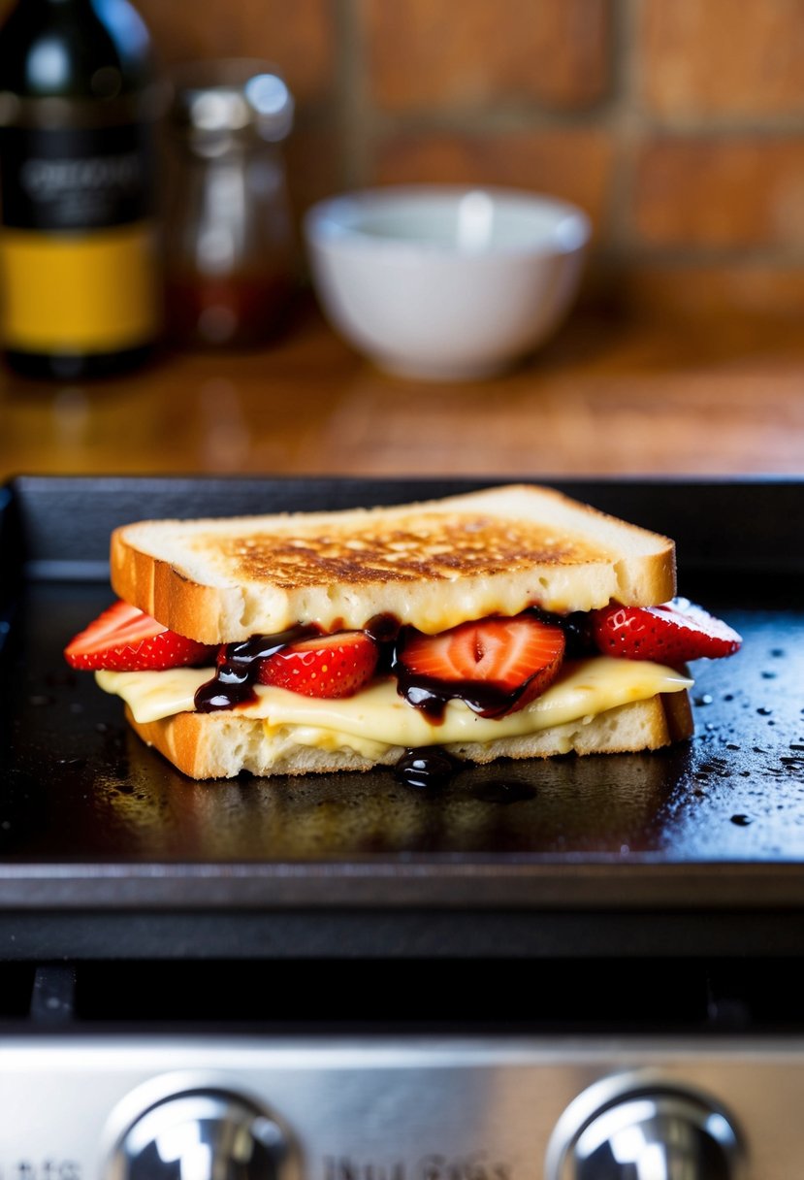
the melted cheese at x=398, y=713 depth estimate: 0.537 m.
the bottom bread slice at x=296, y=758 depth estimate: 0.537 m.
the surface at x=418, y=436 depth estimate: 0.784 m.
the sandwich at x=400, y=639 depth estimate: 0.554 m.
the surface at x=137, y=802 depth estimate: 0.520 m.
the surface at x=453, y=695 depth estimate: 0.538 m.
